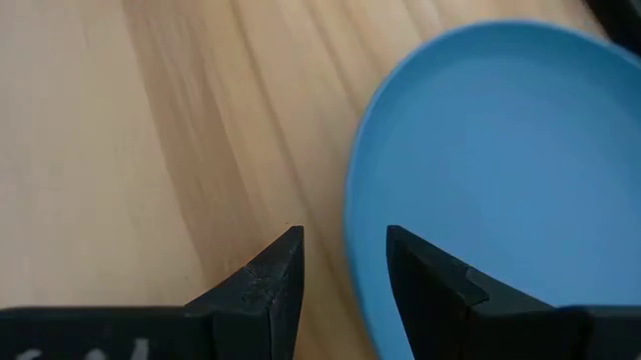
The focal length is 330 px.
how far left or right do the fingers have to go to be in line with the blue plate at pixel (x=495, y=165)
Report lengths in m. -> Right 0.071 m
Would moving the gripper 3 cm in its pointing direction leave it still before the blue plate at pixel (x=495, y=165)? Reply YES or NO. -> YES
